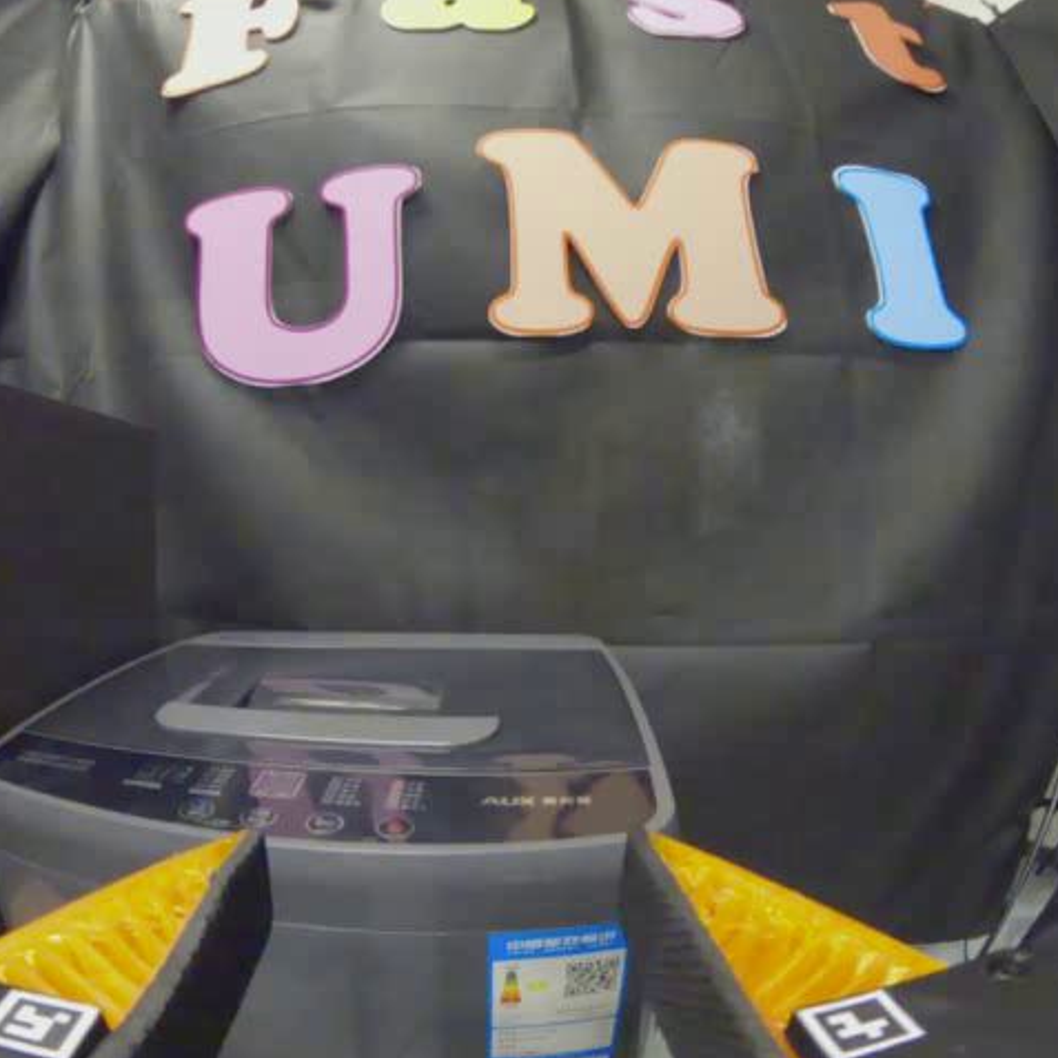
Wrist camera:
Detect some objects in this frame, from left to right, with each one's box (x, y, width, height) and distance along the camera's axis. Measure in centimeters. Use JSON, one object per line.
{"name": "colorful decorative letter", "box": [186, 164, 235, 222], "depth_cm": 77.8}
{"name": "colorful decorative letter", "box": [477, 129, 310, 208], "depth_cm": 69.1}
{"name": "colorful decorative letter", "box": [834, 166, 133, 182], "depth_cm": 67.9}

